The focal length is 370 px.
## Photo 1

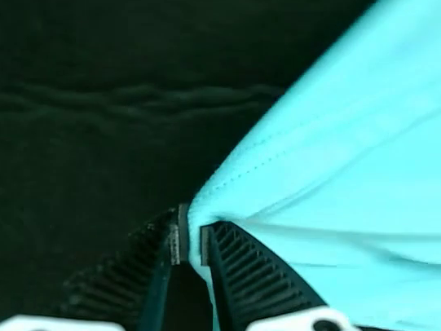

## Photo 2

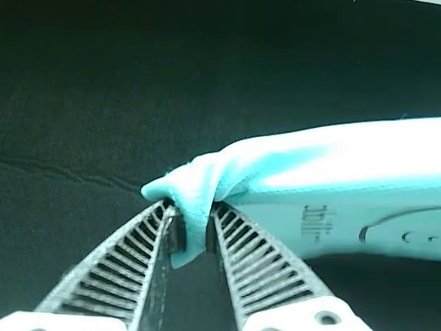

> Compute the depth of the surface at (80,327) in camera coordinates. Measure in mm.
72 mm
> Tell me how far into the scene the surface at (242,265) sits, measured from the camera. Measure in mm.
97 mm
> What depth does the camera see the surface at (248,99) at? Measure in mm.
439 mm
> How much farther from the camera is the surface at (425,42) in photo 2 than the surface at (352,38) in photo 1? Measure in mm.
330 mm
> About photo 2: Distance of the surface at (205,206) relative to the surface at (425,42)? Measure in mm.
448 mm
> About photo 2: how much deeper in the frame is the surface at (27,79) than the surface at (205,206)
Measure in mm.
348 mm
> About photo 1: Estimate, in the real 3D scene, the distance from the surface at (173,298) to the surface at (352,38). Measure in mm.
136 mm
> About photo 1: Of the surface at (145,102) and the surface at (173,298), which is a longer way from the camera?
the surface at (173,298)
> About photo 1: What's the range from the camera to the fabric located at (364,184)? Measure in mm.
152 mm
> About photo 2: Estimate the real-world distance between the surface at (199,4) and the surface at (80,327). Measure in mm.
499 mm
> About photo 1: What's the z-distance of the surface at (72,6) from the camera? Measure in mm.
126 mm
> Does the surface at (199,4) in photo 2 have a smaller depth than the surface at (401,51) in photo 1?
no
